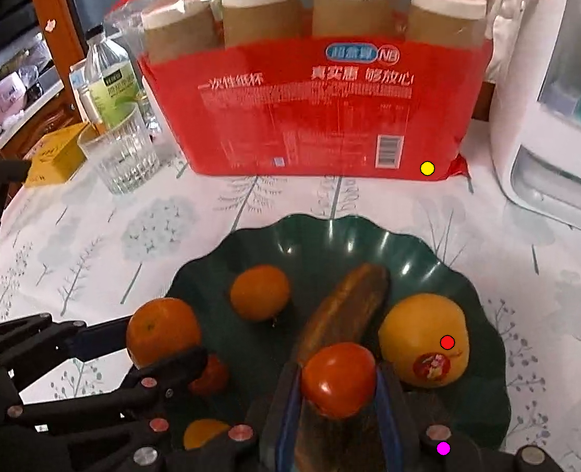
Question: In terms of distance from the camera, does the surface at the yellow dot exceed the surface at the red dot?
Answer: Yes.

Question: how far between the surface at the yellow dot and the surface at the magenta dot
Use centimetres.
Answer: 26.1 cm.

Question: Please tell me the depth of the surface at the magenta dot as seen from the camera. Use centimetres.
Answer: 5.8 cm.

